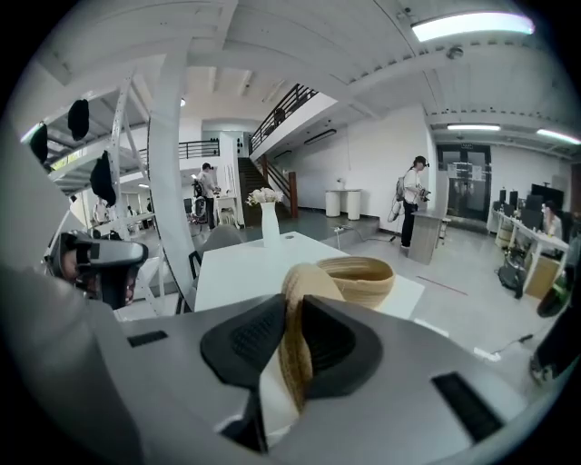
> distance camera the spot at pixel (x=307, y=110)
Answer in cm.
roughly 253.6 cm
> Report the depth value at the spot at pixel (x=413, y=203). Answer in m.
roughly 1.777 m
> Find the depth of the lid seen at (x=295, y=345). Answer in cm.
roughly 9.7 cm
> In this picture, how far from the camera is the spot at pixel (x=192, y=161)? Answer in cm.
roughly 472.1 cm
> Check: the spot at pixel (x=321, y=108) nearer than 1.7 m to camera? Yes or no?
no
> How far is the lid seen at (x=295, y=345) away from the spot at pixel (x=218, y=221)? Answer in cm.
roughly 378.0 cm
